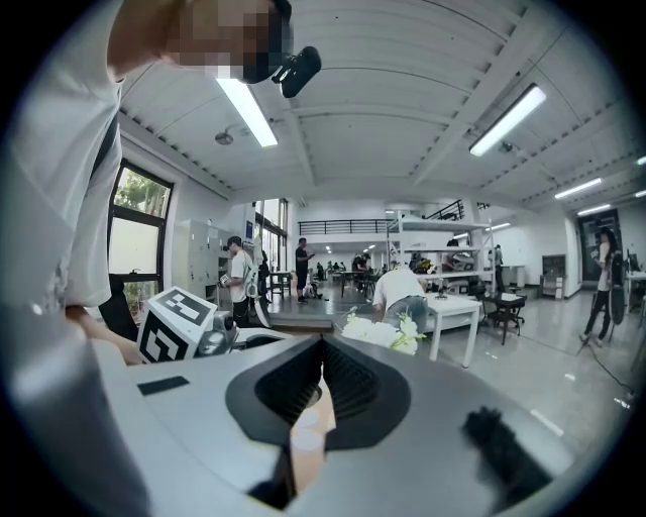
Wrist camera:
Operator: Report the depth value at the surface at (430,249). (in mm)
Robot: Around 2081 mm.
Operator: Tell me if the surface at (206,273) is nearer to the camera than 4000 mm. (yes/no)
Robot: Yes.
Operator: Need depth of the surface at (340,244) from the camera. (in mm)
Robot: Around 5042 mm.
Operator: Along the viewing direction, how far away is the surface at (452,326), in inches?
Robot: Around 79.2 in.
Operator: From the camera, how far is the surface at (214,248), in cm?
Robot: Around 214.3 cm.
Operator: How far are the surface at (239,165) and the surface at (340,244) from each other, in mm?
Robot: Around 3678 mm.
